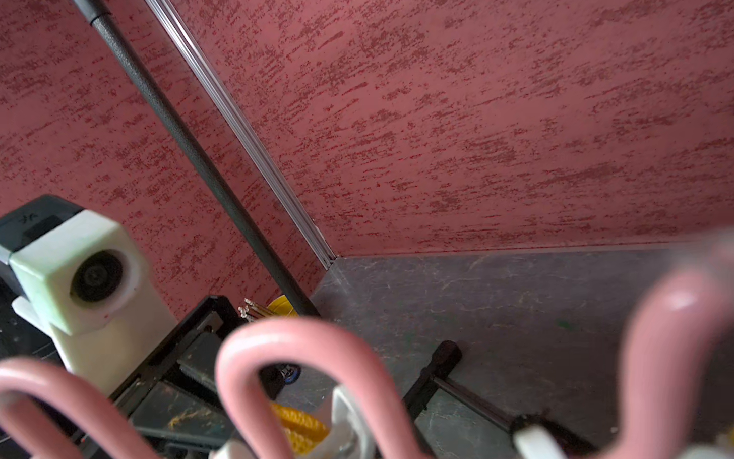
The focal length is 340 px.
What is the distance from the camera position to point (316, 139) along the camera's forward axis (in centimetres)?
78.4

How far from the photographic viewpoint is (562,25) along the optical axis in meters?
0.467

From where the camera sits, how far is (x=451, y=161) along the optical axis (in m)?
0.657

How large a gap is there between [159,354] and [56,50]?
74.2 centimetres

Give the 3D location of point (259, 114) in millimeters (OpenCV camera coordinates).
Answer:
(-266, -262, 816)

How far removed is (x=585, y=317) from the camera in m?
0.528

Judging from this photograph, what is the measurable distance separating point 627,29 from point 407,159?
13.76 inches

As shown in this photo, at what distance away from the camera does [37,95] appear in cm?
55.5

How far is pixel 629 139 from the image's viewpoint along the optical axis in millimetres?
513

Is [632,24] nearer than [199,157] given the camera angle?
No

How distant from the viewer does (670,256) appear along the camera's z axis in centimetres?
54.4

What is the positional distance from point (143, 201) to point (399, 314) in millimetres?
589

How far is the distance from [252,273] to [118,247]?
79.1 cm

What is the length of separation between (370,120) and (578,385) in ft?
1.693

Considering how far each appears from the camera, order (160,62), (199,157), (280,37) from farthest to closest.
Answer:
(160,62) > (280,37) > (199,157)

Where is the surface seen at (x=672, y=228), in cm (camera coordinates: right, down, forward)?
(44.7, 0.0, 56.6)

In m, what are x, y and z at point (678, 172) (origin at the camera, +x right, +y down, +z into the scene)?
(0.412, -0.069, 0.515)

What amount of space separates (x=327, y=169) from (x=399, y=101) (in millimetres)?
263

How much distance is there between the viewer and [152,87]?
0.272 metres

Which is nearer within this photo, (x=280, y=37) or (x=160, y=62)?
(x=280, y=37)

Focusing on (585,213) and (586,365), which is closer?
(586,365)

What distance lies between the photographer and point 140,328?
14.5 centimetres

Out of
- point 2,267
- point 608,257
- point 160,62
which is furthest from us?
point 160,62
